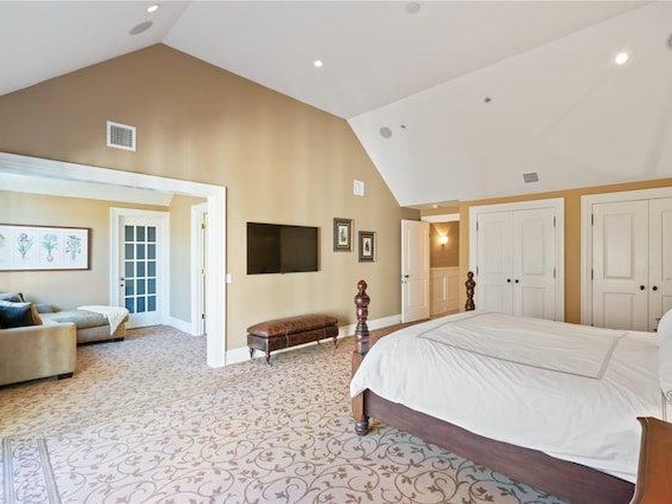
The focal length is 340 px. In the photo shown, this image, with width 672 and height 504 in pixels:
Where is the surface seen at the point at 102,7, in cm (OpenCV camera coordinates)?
(-150, -158, 227)

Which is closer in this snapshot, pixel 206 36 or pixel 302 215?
pixel 206 36

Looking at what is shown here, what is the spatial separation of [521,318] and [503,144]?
2.58 metres

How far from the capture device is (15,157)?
9.69 feet

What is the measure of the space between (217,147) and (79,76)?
4.48 ft

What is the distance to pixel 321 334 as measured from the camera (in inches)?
187

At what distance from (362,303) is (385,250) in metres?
3.67

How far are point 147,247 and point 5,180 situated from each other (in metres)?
2.15

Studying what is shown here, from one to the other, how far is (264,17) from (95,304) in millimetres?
5507

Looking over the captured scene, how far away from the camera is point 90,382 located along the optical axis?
3786 millimetres

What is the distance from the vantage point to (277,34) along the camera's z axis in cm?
338

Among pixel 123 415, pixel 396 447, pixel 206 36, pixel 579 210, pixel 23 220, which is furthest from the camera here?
pixel 23 220

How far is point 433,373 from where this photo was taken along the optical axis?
2.11 metres

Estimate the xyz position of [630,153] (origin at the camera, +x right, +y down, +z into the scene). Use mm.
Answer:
(3552, -1192, 3910)

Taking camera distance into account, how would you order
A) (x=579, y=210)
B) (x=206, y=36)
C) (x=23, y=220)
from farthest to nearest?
(x=23, y=220)
(x=579, y=210)
(x=206, y=36)

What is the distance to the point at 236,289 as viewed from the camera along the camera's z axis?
4.39 meters

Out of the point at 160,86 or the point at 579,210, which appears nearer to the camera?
the point at 160,86

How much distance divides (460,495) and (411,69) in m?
3.96

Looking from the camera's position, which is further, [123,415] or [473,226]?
[473,226]

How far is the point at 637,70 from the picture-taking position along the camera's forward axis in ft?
10.3

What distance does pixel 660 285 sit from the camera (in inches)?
159

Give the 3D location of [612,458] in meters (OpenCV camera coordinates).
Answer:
(1.23, 0.92, 1.45)

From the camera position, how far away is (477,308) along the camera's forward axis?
18.5 feet
